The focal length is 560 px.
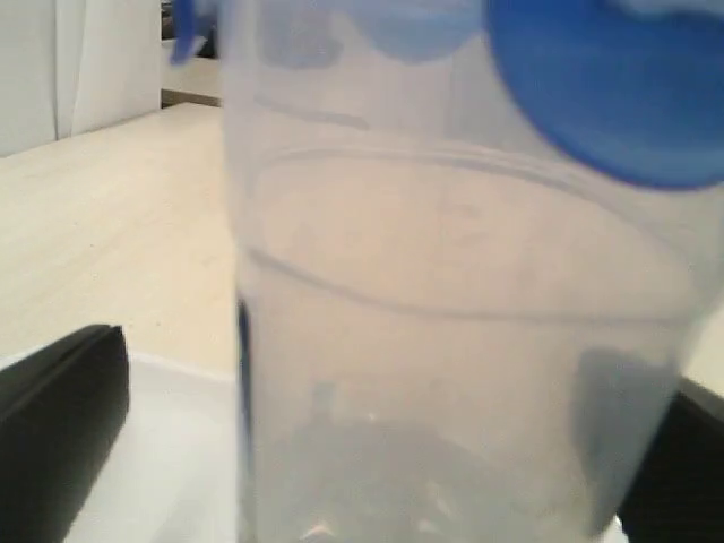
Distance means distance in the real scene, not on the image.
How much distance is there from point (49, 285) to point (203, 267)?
8.0cm

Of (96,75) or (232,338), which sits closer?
(232,338)

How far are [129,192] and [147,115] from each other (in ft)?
0.850

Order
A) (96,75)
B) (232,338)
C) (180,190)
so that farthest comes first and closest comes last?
(96,75) → (180,190) → (232,338)

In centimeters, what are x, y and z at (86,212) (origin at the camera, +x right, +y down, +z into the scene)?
(-19.1, -2.4, 39.2)

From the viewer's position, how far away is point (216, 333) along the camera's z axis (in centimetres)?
27.6

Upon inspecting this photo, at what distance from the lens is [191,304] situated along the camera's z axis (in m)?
0.297

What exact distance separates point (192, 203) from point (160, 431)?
0.244 m

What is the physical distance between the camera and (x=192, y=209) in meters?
0.416

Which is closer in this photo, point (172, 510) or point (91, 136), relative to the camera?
point (172, 510)

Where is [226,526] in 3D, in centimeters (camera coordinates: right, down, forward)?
(-4.3, 9.0, 18.0)

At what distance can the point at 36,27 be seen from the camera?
488 millimetres

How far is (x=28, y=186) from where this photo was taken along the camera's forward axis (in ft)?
1.389

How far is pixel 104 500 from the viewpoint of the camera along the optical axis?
18.4cm

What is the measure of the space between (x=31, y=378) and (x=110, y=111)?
1.937ft

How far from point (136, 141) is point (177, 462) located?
0.429m

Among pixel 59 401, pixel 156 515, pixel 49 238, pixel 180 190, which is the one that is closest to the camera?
pixel 59 401

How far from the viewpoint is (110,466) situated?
0.196 m

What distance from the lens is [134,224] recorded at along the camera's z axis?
1.248 feet

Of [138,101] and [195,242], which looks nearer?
[195,242]

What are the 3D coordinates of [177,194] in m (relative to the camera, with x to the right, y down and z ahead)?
(-0.144, -0.041, 0.441)

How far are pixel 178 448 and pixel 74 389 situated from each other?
13.5 centimetres

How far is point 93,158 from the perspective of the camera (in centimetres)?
49.6
